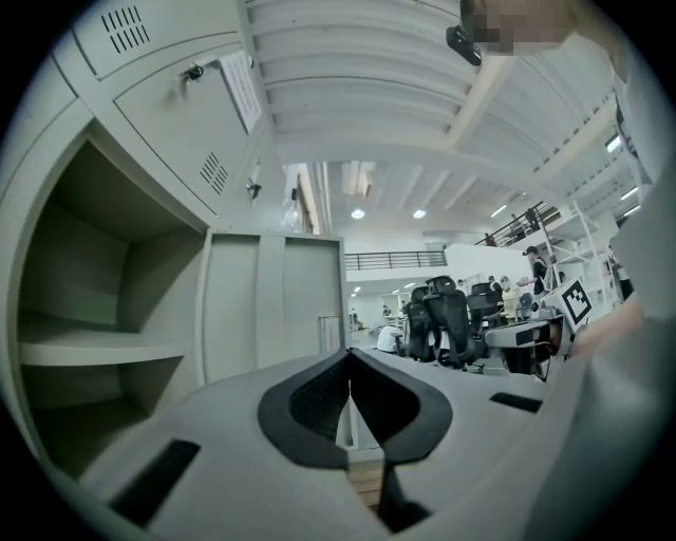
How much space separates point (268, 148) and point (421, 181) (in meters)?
5.152

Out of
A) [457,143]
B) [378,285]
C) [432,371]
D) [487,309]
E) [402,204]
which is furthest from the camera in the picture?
[378,285]

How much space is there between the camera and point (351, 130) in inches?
48.55

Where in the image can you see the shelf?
(91, 348)

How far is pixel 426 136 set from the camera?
1.233m

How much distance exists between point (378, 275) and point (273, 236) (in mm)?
6235

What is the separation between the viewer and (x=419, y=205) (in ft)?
17.070

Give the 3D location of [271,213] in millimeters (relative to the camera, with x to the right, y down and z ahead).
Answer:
(-253, -203, 531)

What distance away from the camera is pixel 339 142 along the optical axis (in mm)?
1201

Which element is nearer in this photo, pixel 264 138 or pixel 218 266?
pixel 218 266

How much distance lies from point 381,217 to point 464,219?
3.338 m

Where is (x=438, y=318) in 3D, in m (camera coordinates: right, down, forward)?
(0.958, 0.480, 1.414)

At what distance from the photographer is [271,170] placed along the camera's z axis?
1.650ft

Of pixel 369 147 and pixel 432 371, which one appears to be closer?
pixel 432 371

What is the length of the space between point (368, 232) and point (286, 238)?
6.365 metres

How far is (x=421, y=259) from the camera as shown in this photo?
636.5cm

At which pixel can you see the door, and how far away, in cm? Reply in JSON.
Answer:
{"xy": [278, 308], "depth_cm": 25.3}

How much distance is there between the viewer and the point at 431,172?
3865mm

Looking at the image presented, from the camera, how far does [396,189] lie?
15.226 feet
